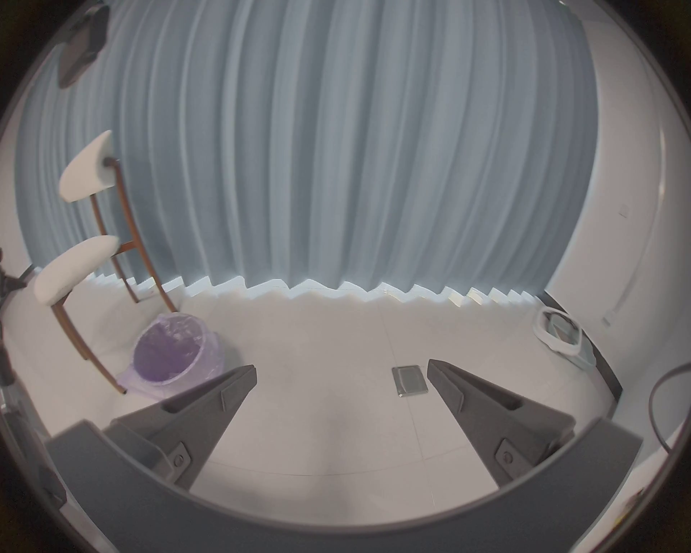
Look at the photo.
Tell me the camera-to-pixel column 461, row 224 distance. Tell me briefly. Around 782 mm.
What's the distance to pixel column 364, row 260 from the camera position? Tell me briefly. 888 mm or so.
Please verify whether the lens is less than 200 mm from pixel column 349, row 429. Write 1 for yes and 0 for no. 0
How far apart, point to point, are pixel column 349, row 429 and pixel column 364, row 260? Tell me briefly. It's about 685 mm.
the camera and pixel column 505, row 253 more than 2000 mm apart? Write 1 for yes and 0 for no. 0
